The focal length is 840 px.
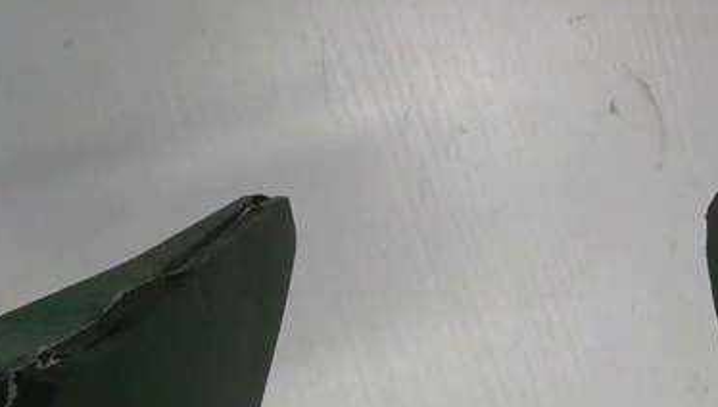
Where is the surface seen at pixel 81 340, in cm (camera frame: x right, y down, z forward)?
(-2.6, 1.3, 8.9)

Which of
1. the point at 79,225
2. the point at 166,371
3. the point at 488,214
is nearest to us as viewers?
the point at 166,371

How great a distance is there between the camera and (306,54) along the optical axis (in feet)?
0.915

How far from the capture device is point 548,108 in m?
0.295

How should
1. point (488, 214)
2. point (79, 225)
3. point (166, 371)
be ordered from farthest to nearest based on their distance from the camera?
point (488, 214) > point (79, 225) > point (166, 371)

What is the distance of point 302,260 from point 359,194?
29 mm

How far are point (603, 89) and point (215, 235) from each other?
0.211m

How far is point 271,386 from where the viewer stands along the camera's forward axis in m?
0.292

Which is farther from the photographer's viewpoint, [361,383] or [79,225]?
[361,383]

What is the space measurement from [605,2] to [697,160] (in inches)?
2.84

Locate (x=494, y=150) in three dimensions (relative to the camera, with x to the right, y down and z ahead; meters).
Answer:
(0.048, -0.019, 0.294)

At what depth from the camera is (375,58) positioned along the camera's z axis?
11.13 inches

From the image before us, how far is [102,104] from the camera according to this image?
271 millimetres

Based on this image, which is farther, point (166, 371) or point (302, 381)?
point (302, 381)

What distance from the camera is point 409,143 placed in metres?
0.289

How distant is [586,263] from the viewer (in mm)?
306

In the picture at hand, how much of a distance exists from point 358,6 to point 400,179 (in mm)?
60

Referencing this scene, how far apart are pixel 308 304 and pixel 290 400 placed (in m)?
0.032

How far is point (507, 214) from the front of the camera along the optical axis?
0.298m

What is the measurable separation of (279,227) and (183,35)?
0.464 ft

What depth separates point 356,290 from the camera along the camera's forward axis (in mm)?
292

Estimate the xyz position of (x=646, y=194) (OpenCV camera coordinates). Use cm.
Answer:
(10.9, -0.3, 30.6)

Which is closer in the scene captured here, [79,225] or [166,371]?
[166,371]
